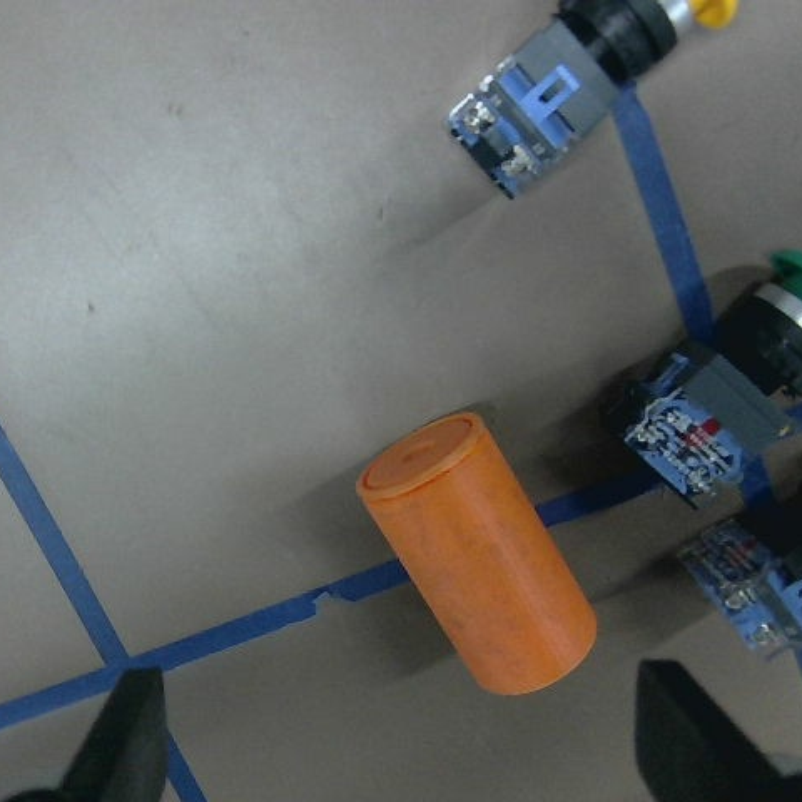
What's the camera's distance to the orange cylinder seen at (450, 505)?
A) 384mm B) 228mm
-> B)
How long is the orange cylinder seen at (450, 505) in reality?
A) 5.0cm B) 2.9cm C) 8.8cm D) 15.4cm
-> C)
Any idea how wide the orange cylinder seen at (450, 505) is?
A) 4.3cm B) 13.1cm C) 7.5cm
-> A)
